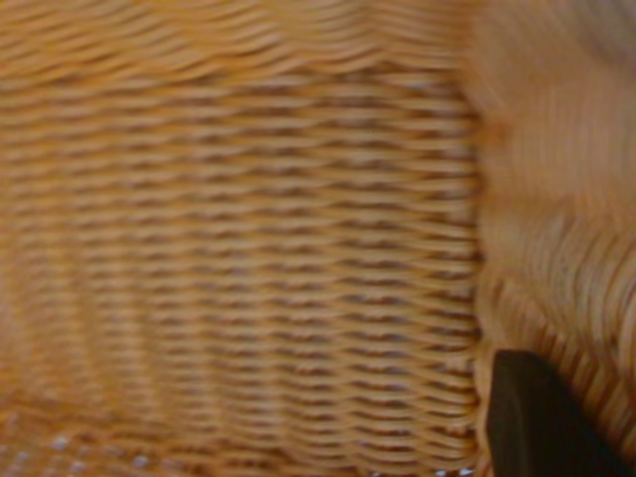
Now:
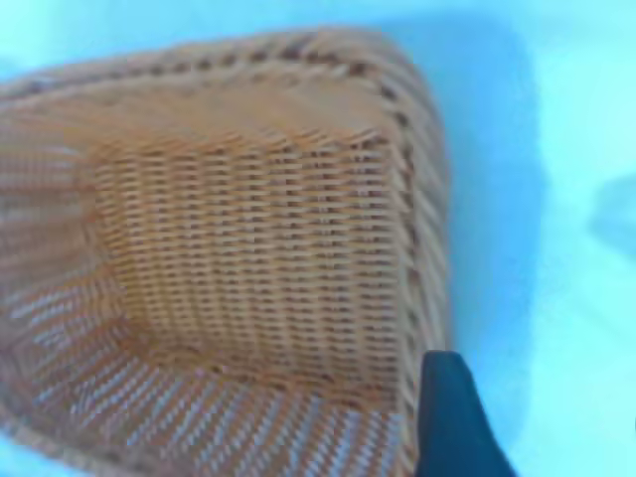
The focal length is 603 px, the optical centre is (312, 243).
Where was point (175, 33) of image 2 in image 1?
out of view
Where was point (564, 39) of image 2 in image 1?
out of view
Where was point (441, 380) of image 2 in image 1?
on the gripper
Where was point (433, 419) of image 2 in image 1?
on the gripper
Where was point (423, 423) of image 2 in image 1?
on the gripper
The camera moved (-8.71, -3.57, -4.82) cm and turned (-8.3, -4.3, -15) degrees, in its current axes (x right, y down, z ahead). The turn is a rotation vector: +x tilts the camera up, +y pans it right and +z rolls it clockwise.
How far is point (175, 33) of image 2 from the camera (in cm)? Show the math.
Same point in image 1: out of view, so can't triangulate
Estimated depth ≈ 32.1 cm
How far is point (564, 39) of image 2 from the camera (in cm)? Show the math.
Same point in image 1: out of view, so can't triangulate
Estimated depth ≈ 21.9 cm
